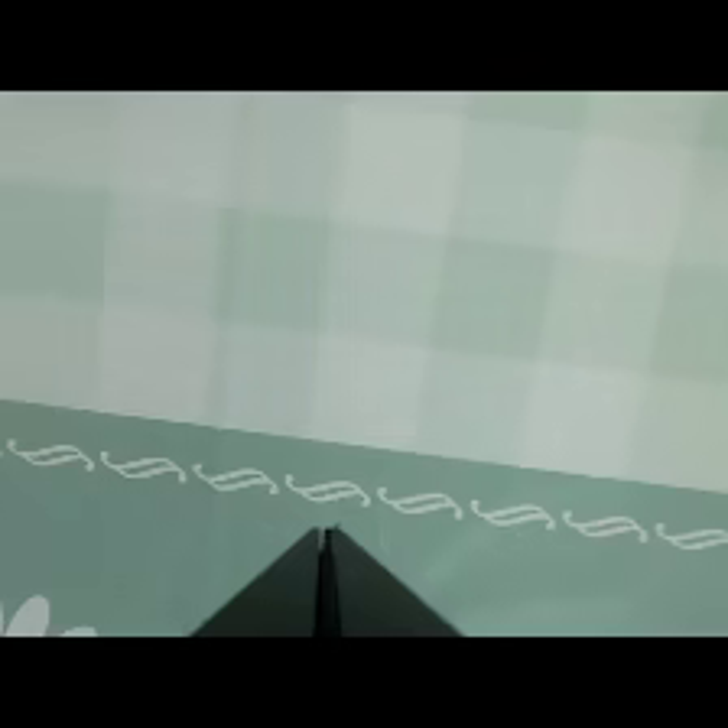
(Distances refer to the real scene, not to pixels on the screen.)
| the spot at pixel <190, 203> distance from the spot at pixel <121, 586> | 15.9 cm. |
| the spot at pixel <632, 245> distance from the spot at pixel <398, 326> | 9.5 cm. |
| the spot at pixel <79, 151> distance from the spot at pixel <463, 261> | 15.0 cm. |
